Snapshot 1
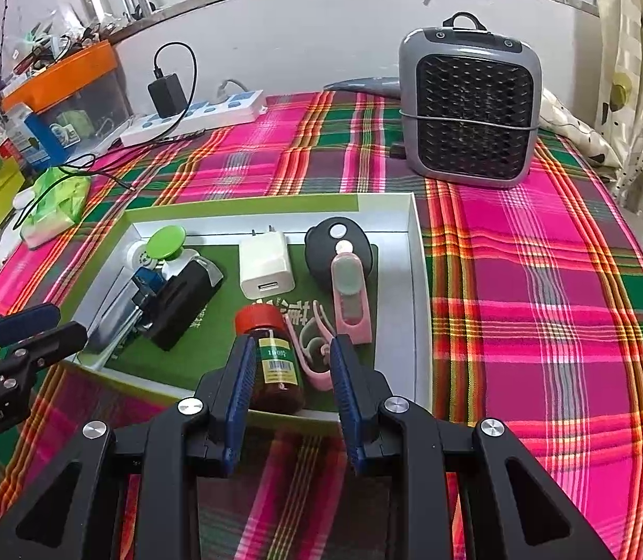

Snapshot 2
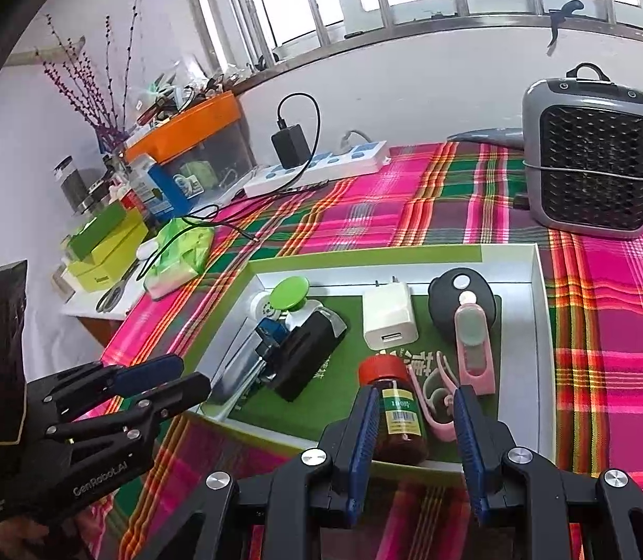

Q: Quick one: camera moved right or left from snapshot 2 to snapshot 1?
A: Right
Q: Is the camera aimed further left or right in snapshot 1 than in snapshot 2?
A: Right
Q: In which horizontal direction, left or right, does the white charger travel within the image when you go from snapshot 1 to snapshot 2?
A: Right
